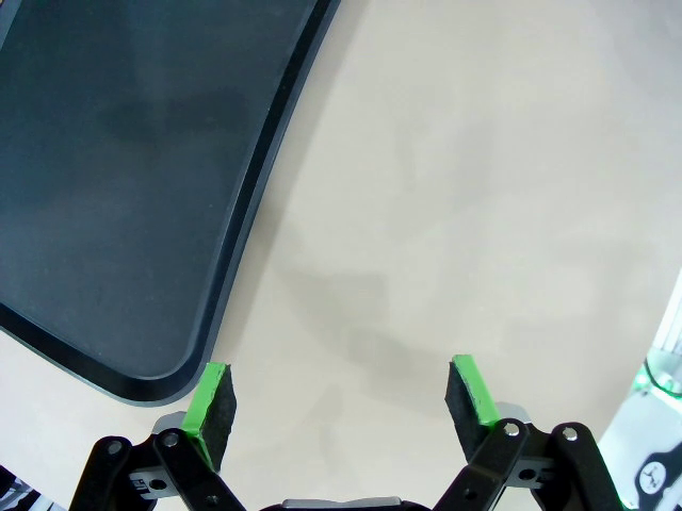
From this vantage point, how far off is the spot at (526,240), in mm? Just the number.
210
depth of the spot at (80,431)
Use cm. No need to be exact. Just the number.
24
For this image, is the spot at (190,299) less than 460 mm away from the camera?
Yes
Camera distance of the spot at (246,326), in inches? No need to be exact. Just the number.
9
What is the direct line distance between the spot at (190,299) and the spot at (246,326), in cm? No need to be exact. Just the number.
4
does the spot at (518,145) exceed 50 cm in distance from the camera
No
